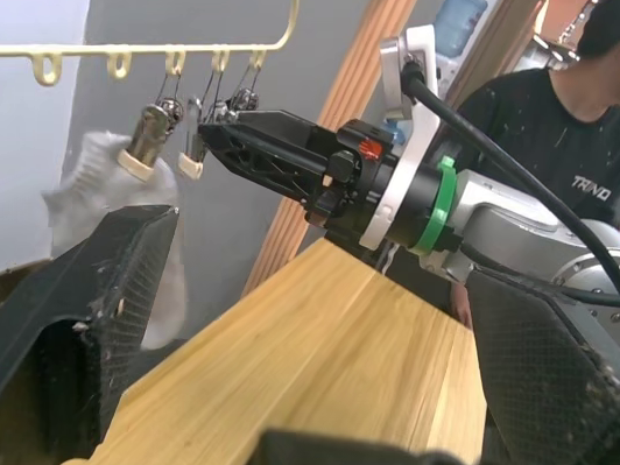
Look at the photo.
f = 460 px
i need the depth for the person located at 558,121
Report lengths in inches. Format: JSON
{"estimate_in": 35.3}
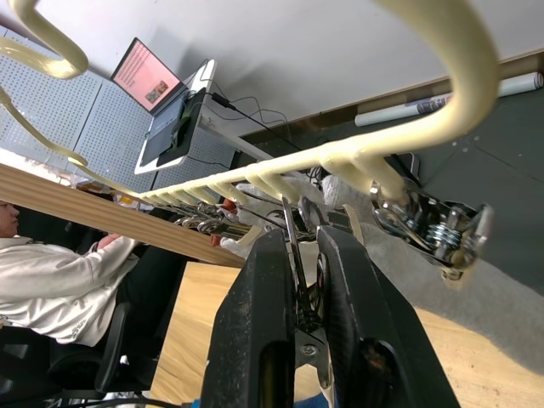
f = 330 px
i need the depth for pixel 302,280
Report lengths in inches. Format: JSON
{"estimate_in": 3.6}
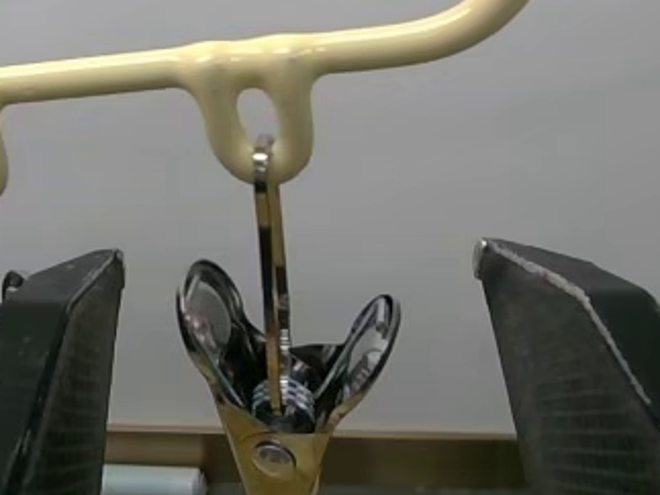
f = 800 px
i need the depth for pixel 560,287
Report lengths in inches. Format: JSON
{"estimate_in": 3.4}
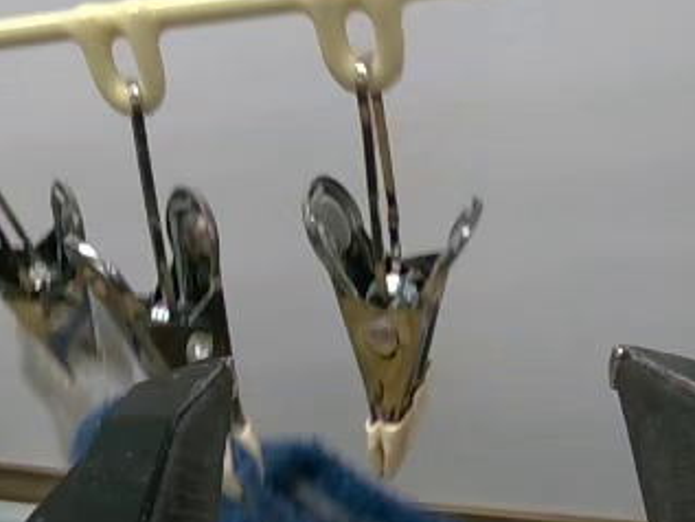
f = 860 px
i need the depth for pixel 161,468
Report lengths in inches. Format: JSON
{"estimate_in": 2.9}
